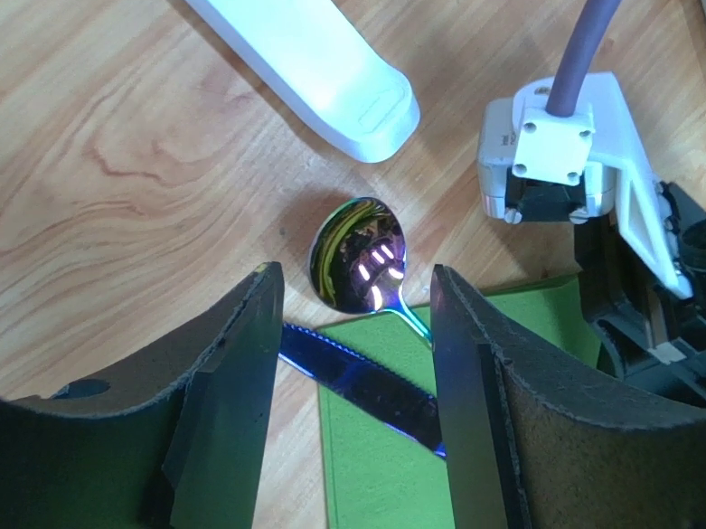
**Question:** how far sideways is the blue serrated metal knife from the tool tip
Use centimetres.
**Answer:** Right: 0.5 cm

